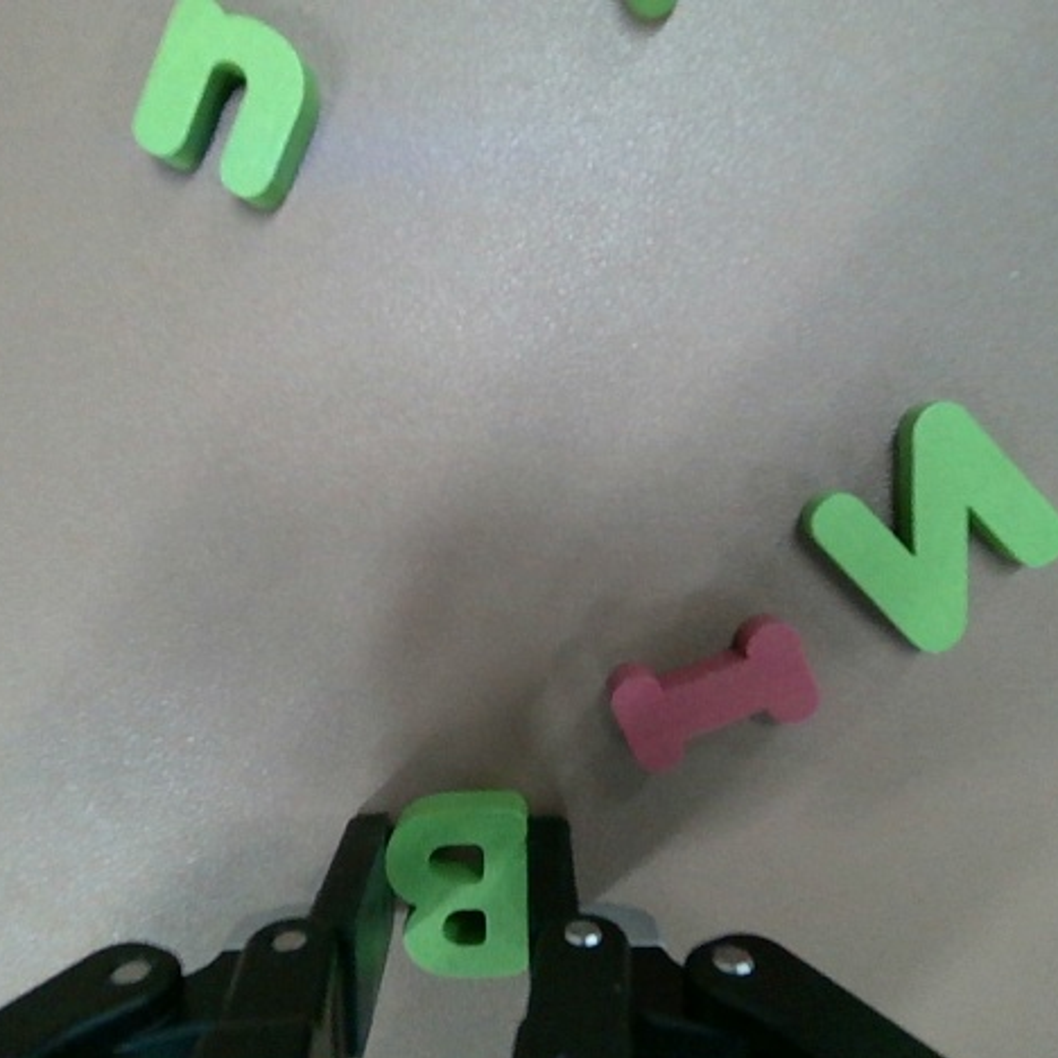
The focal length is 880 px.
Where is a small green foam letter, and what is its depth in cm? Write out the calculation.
Location: (218, 50)
Opposite edges: (152, 67), (309, 137)
Apparent size = sqrt((309 - 152)**2 + (137 - 67)**2) = 172 px
True size ~ 2.5 cm
Distance = focal length * true size / apparent size = 880 * 2.5 / 172 = 12.8 cm
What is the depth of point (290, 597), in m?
0.151
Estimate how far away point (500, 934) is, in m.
0.152
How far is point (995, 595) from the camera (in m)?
0.145
